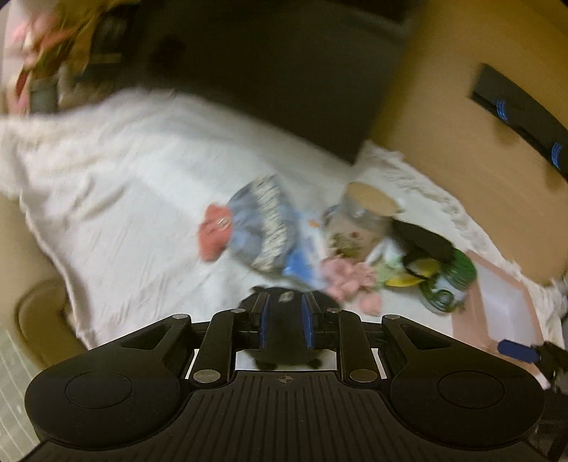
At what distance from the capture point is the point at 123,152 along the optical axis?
394 mm

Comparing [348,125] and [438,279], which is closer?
[438,279]

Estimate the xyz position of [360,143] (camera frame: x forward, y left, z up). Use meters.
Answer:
(0.403, -0.125, 0.149)

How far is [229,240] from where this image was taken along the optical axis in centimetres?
30.4

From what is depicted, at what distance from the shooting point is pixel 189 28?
16.48 inches

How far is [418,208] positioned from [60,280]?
57.2cm

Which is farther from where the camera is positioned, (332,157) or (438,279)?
(332,157)

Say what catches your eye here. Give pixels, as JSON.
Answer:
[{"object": "black plush toy", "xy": [284, 332]}]

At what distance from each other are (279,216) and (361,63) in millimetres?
276

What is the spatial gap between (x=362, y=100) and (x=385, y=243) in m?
0.23

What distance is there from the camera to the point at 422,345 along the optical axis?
7.3 centimetres

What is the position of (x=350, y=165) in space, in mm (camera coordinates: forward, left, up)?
(466, -120, 128)

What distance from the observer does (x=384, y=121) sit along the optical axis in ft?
1.58

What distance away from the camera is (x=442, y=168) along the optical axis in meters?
0.46

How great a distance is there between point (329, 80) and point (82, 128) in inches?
22.83

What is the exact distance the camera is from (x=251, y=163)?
410 millimetres

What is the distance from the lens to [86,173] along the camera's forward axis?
372mm
